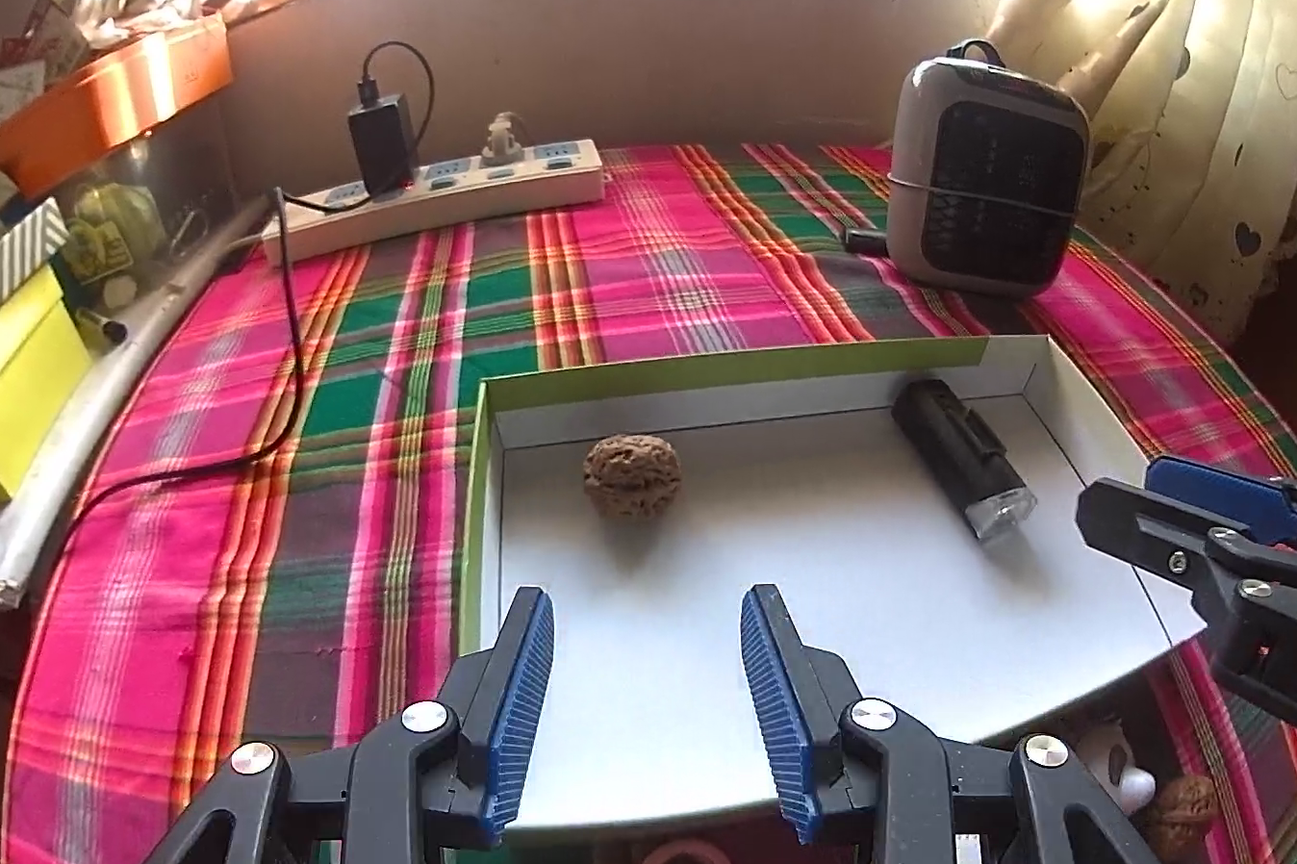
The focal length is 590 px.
If the gripper traveled in a straight line from the camera to each object, which trip would be longer, the brown walnut near (x=631, y=474) or the power strip near (x=444, y=201)?
A: the power strip
B: the brown walnut
A
If you kept only the pixel columns with index below width / 2, would the power strip near (x=444, y=201) still be visible?
A: yes
B: no
A
